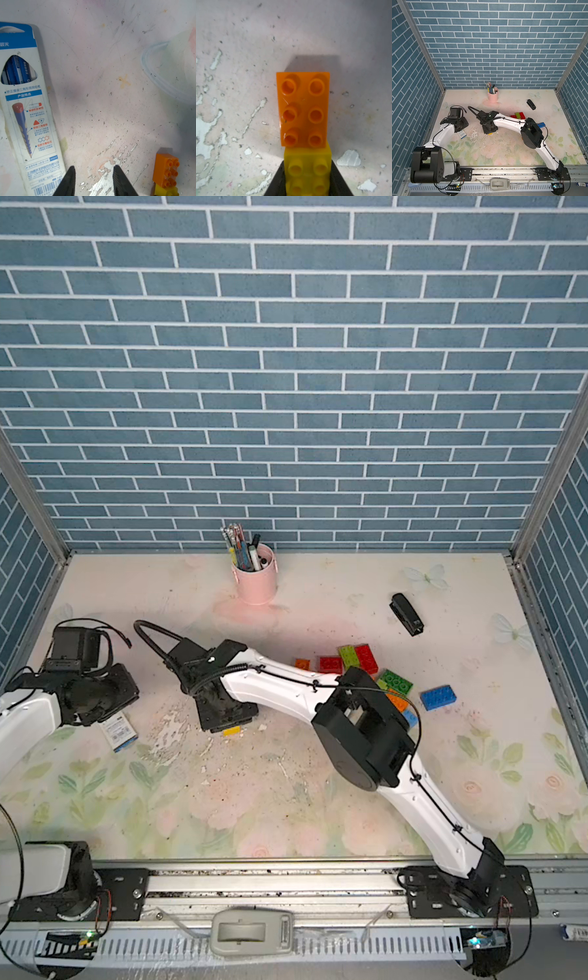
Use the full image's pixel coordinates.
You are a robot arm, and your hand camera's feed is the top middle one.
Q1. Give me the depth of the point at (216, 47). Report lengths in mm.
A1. I'd say 94 mm.

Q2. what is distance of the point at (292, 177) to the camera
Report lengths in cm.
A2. Close to 7.6 cm.

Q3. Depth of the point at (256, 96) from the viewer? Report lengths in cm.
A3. Somewhere near 9.8 cm.

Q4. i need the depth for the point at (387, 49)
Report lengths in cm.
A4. About 7.3 cm from the camera.

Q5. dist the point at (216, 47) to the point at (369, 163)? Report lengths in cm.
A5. ~16.0 cm

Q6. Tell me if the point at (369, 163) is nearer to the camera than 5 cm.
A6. No

